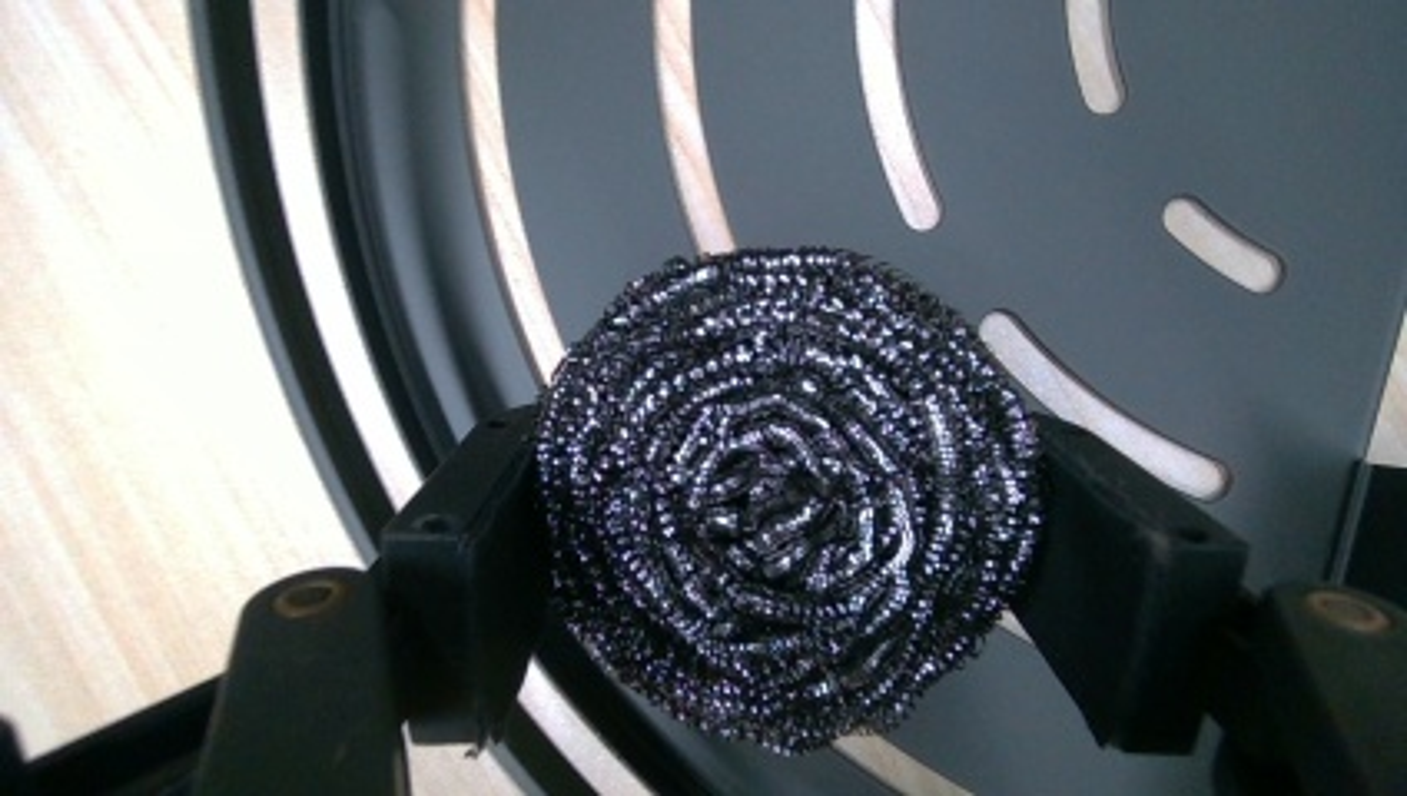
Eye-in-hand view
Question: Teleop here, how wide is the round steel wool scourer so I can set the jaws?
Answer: 5.2cm

